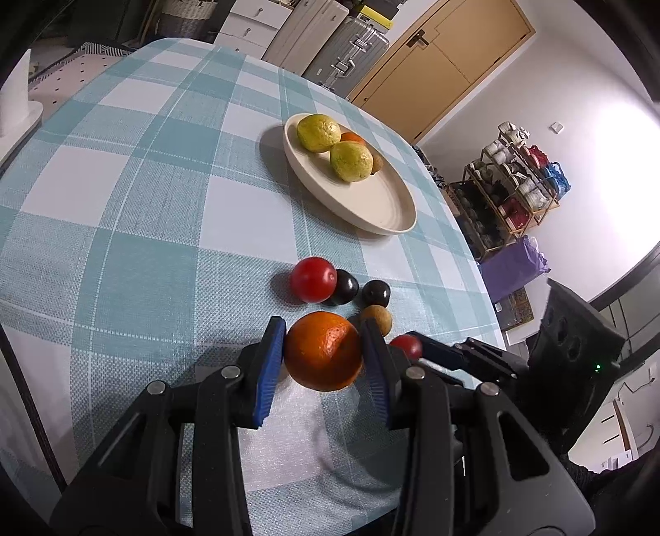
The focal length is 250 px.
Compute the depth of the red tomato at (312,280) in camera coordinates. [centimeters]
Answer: about 18.2 cm
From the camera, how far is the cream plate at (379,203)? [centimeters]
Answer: about 36.0 cm
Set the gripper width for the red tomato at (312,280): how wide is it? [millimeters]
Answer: about 35 mm
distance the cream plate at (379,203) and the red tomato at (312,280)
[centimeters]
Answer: about 22.1 cm
